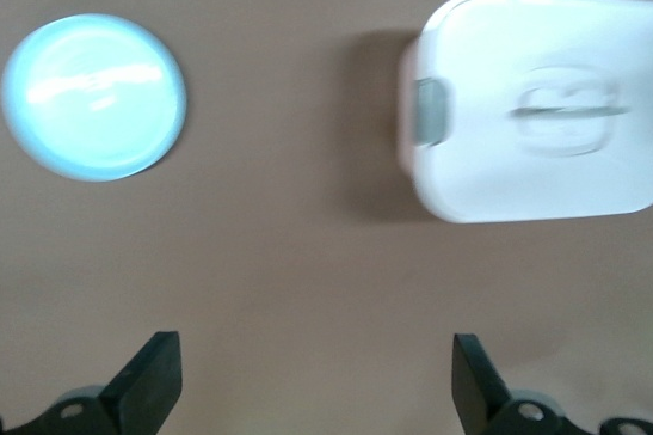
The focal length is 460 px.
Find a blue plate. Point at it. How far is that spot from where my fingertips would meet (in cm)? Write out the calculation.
Where the fingertips would meet: pixel (316, 359), depth ≈ 16.4 cm
Blue plate: pixel (93, 89), depth ≈ 52.9 cm
Ahead = object depth - fingertip depth = 52.9 - 16.4 = 36.5 cm
Right of the fingertips ≈ -27.9 cm
Down from the fingertips ≈ -17.2 cm
Straight-line distance = √(ahead² + right² + down²) = √(36.5² + (-27.9)² + (-17.2)²) = 49.1 cm
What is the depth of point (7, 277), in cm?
55.6
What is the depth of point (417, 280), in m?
0.669
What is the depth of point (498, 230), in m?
0.681
